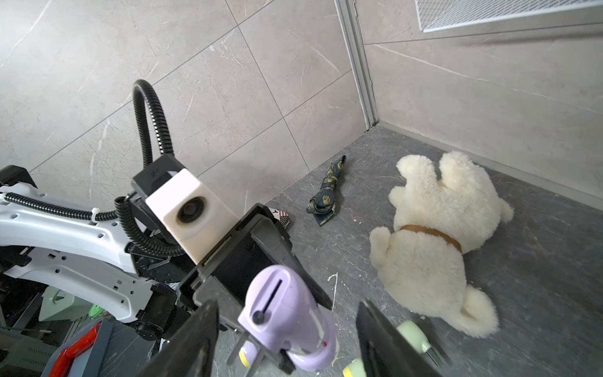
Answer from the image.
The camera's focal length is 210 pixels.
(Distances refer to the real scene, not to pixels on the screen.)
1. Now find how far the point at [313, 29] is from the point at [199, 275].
about 660 mm
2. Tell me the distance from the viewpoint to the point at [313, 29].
about 598 mm
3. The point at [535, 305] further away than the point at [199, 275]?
yes
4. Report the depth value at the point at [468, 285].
about 304 mm
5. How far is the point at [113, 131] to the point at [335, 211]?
about 613 mm
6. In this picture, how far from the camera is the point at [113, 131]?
about 554 mm
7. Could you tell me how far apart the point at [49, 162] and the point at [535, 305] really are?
about 995 mm
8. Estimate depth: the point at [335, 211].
about 544 mm
